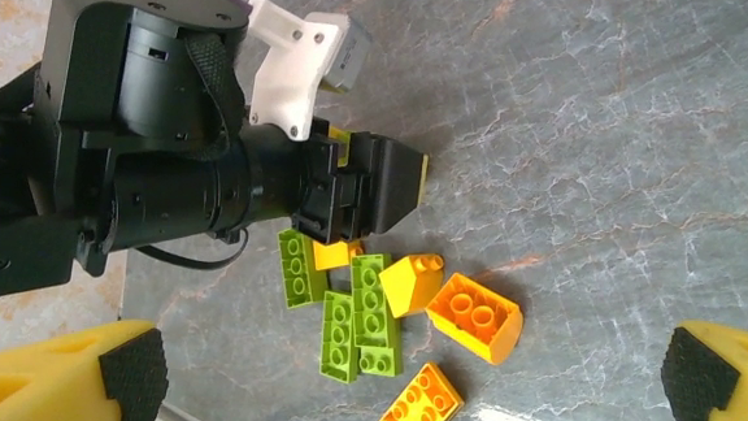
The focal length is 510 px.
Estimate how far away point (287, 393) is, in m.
0.43
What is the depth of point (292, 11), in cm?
49.2
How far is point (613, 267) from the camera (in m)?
0.28
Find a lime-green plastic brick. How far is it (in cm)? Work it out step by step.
Pixel: (338, 357)
Opposite edges: (339, 293), (339, 381)
Size in pixels = 381 - 293 = 88 px
Physical size ≈ 6.5 cm
Depth = focal length * physical size / size in pixels = 510 * 6.5 / 88 = 37.7 cm
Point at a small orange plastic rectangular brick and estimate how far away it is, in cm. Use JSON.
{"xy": [427, 403], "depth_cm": 32.2}
